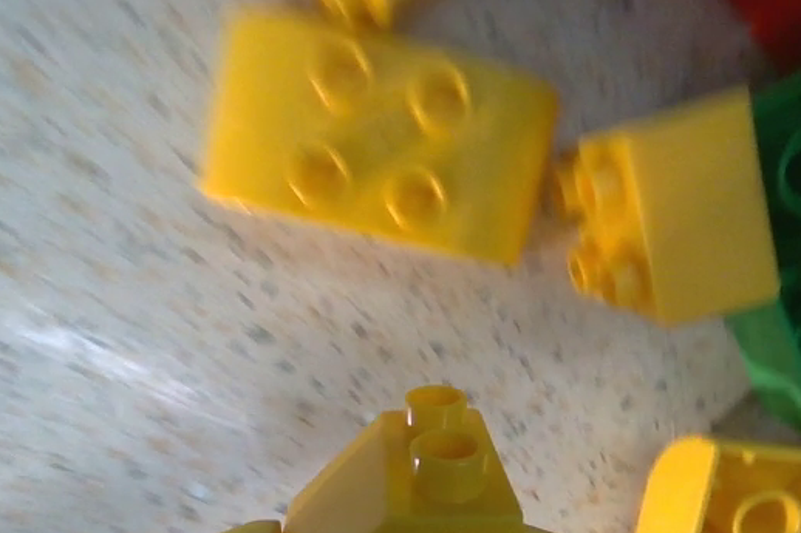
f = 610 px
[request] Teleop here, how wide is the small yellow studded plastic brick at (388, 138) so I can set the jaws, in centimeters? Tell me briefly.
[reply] 3.0 cm, roughly.
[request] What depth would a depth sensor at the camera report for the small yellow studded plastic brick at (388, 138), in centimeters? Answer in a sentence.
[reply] Its depth is about 9.8 cm.
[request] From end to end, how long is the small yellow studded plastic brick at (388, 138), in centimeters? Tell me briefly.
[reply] Maybe 5.7 cm.
